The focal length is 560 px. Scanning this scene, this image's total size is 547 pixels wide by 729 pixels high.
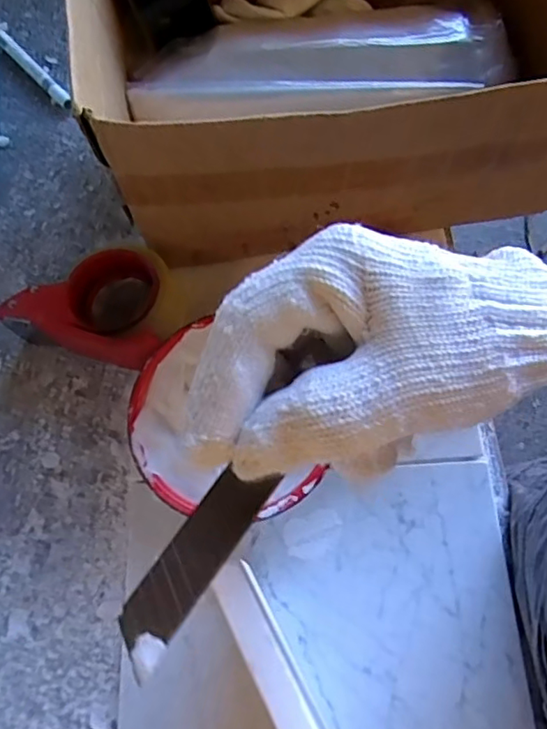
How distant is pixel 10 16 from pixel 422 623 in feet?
2.671

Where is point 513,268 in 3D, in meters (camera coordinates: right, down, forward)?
(0.079, -0.032, 0.177)

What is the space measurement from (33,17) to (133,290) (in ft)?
1.415

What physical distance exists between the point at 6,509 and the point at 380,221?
1.347 ft

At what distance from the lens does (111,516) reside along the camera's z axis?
0.499m

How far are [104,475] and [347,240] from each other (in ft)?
1.306

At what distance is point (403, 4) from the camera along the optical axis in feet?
1.754

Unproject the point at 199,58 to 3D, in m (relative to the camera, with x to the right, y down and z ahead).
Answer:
(-0.073, -0.302, 0.531)

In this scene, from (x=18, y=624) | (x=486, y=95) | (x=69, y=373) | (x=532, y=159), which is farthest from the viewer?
(x=69, y=373)

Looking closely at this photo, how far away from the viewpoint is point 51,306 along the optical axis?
1.595 ft

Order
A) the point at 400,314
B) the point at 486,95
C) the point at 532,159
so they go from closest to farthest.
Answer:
the point at 400,314 → the point at 486,95 → the point at 532,159

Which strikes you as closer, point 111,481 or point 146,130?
point 146,130

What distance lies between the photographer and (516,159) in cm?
43.2

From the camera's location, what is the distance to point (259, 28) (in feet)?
1.808

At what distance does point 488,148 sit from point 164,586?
38.9cm

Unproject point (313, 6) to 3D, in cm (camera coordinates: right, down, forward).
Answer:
(4.2, -37.5, 54.8)

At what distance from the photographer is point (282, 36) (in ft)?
1.749

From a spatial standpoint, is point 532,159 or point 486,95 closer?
point 486,95

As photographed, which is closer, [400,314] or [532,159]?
[400,314]

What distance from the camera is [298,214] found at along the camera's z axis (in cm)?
47.4

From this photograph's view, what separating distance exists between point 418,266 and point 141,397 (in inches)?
13.29

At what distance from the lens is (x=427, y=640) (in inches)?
17.54

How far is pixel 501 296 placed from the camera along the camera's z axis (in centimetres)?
16.8
